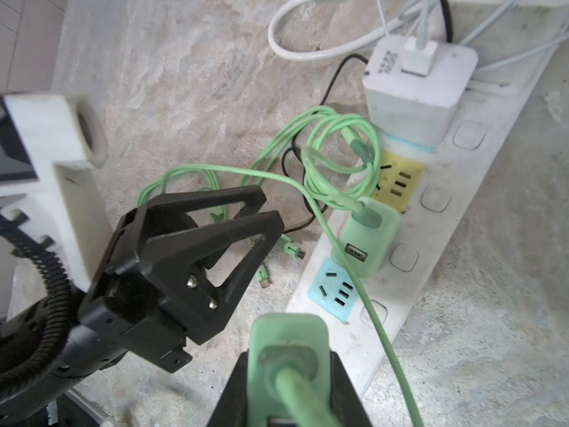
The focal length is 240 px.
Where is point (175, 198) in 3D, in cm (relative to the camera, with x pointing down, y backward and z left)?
(-1.0, -17.6, 7.8)

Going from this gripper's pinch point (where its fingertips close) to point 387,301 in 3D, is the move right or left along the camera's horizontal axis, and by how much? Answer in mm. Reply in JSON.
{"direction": "right", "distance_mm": 69}

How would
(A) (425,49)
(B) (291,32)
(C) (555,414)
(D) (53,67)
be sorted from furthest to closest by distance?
1. (D) (53,67)
2. (B) (291,32)
3. (C) (555,414)
4. (A) (425,49)

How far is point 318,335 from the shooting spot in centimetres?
7.4

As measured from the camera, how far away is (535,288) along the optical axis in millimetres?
149

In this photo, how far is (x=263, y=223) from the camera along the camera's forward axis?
151mm

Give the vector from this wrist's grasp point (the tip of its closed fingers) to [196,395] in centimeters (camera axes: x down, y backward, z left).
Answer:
(13.0, -16.3, 9.8)

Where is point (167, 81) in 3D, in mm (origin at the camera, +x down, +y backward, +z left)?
(-172, -356, 165)

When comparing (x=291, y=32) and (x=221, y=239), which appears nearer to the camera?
(x=221, y=239)

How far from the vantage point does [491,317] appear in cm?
15.6

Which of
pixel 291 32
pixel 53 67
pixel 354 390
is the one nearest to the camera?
pixel 354 390

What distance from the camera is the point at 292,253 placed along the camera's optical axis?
20.2cm

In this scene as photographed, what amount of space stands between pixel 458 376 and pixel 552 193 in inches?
5.18

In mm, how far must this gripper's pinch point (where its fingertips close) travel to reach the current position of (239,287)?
69

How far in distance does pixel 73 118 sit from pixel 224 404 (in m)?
0.123

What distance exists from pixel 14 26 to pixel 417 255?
0.832m

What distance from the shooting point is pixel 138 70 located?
0.392 meters

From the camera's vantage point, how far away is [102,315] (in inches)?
4.35

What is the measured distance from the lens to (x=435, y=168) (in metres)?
0.160

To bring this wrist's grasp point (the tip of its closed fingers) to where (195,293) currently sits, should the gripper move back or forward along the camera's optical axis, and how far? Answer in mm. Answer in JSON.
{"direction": "forward", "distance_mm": 47}

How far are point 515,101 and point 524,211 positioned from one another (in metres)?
0.067

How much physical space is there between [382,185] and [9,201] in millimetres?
208

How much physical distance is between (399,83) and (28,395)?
0.267 m

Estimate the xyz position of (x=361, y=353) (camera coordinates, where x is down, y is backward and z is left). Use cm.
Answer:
(9.2, -16.1, -5.4)

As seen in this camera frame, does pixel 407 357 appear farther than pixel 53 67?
No

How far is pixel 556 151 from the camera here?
15.7cm

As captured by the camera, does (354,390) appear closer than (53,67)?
Yes
